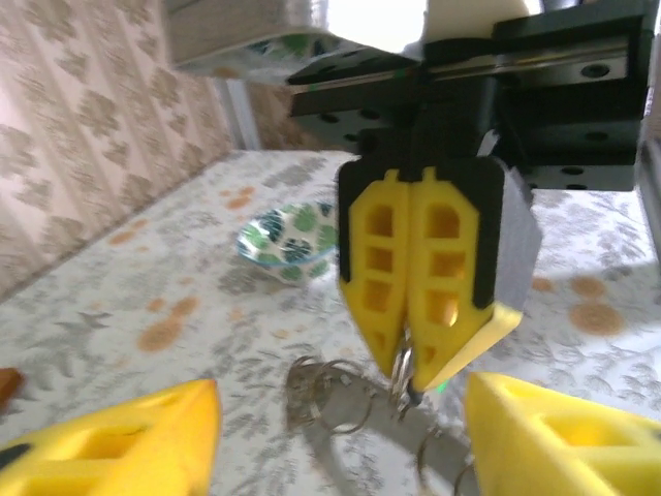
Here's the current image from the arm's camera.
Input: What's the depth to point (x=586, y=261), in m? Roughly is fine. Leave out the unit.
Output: 0.39
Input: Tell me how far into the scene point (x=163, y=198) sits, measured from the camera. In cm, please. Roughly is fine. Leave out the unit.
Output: 71
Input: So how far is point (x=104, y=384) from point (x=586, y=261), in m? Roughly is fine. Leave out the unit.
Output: 0.47
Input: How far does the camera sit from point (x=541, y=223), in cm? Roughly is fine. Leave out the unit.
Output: 45
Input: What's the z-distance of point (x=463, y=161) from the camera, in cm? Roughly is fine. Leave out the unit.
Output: 10
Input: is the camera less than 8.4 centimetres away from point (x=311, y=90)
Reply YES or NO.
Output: NO.
